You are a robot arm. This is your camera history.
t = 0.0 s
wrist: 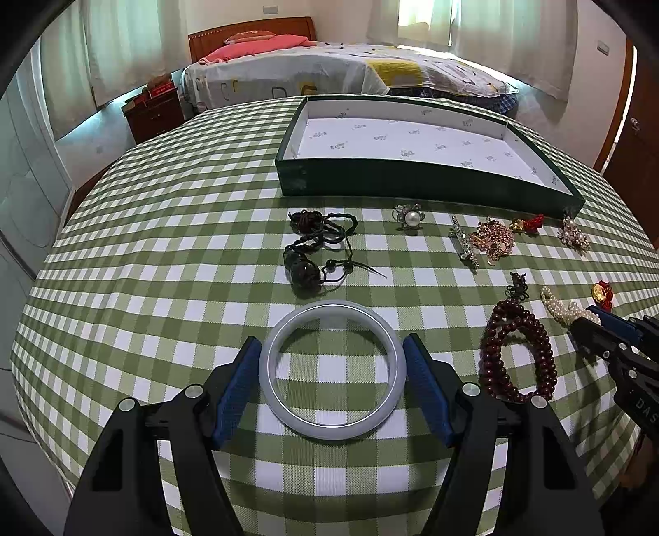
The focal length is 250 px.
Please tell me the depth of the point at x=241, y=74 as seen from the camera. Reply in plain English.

Measured from the camera, the point at x=241, y=74 is 81.6 centimeters away.

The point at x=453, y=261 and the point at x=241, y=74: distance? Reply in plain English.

Measured point to point, the point at x=453, y=261 and the point at x=241, y=74 are 122.2 centimeters apart.

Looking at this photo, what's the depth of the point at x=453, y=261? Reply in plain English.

The image puts the point at x=453, y=261 at a depth of 16.0 centimeters.

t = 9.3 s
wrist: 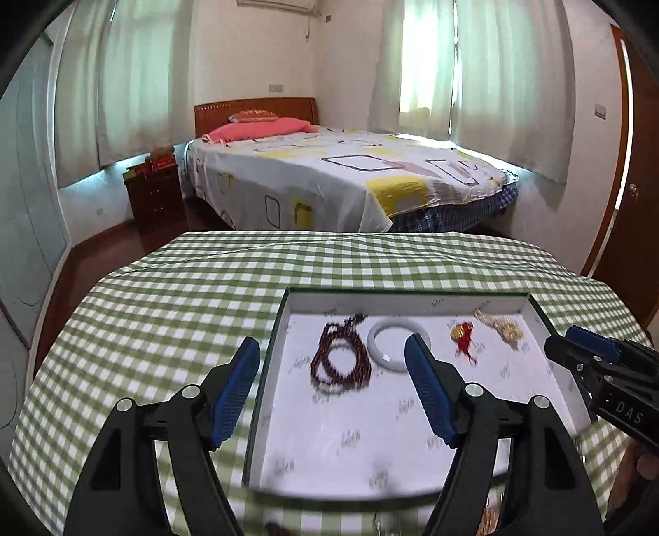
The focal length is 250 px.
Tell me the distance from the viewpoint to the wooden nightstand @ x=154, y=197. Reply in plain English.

The distance from the camera to the wooden nightstand @ x=154, y=197 is 153.0 centimeters.

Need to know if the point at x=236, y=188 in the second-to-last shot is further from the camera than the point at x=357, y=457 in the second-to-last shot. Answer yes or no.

yes

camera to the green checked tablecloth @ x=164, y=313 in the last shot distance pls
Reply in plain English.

The green checked tablecloth @ x=164, y=313 in the last shot appears at a camera distance of 28.3 centimeters.

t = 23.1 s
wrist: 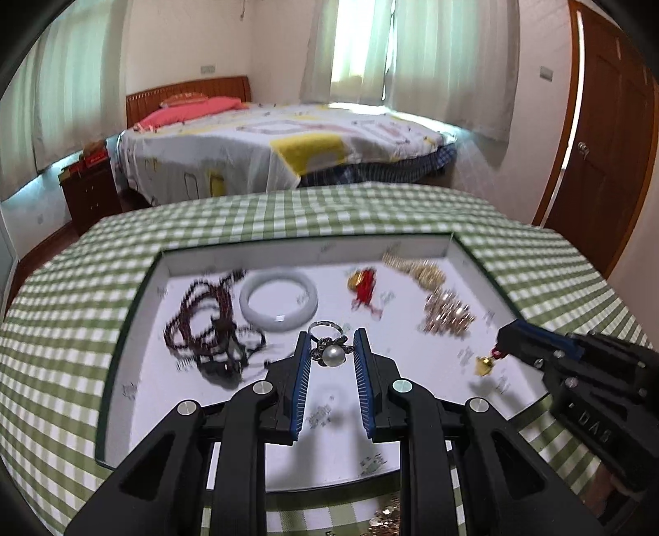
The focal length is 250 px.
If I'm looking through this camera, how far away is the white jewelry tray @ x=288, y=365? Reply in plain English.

The white jewelry tray @ x=288, y=365 lies at roughly 9.0 centimeters from the camera.

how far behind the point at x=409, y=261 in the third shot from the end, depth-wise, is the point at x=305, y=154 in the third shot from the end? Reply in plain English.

The depth offset of the point at x=305, y=154 in the third shot from the end relative to the point at x=409, y=261 in the third shot from the end is 8.5 centimeters.

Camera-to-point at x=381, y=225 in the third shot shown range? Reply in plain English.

Measured from the camera, the point at x=381, y=225 in the third shot shown is 33.0 centimeters away.

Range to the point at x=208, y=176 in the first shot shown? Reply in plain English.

Looking through the camera, the point at x=208, y=176 in the first shot shown is about 23.4 centimeters away.

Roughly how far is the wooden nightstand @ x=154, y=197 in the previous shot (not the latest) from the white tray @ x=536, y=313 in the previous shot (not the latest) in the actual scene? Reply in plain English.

Measured point to point, the wooden nightstand @ x=154, y=197 in the previous shot (not the latest) and the white tray @ x=536, y=313 in the previous shot (not the latest) are 218.5 centimeters apart.

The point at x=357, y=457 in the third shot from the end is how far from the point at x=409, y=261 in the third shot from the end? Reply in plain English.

The vector from the point at x=409, y=261 in the third shot from the end to the point at x=357, y=457 in the third shot from the end has a length of 12.0 centimeters.

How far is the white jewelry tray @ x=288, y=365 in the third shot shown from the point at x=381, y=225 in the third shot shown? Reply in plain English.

The distance of the white jewelry tray @ x=288, y=365 in the third shot shown from the point at x=381, y=225 in the third shot shown is about 27.2 centimeters.

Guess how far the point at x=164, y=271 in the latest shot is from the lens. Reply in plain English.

The camera is separated from the point at x=164, y=271 in the latest shot by 22.2 centimeters.

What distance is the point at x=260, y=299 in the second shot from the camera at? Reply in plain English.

Relative to the camera, the point at x=260, y=299 in the second shot sits at a depth of 31.7 centimeters.

